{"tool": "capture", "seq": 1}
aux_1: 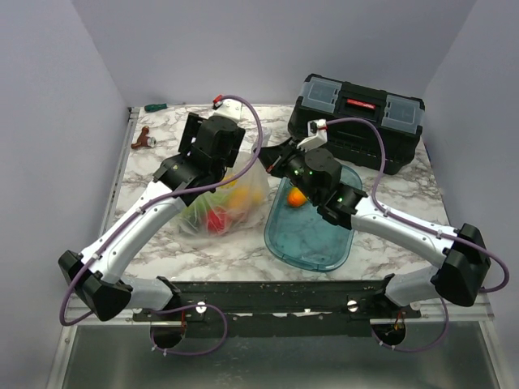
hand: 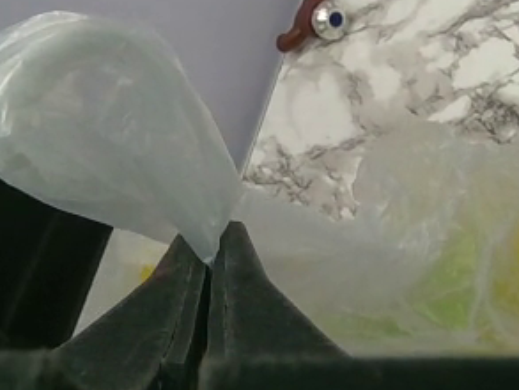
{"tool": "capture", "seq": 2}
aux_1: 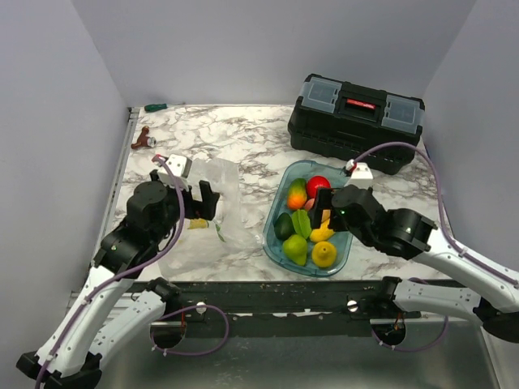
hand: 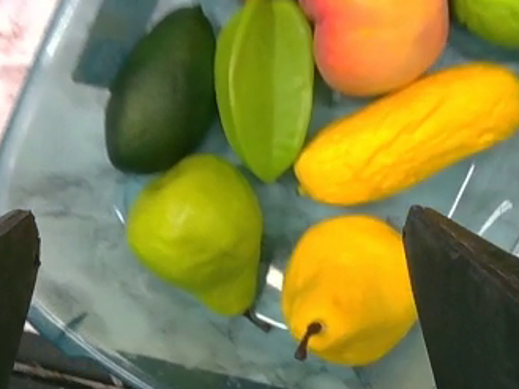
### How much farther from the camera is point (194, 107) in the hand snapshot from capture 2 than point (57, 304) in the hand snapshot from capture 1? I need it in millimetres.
136 millimetres

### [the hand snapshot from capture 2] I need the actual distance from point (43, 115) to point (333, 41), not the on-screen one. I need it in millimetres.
151 millimetres

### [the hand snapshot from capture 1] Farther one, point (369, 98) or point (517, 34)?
point (369, 98)

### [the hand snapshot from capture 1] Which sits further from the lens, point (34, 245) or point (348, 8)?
point (348, 8)

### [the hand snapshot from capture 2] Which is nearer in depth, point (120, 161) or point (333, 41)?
point (333, 41)

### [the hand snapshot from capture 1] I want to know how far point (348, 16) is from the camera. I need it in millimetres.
676 millimetres

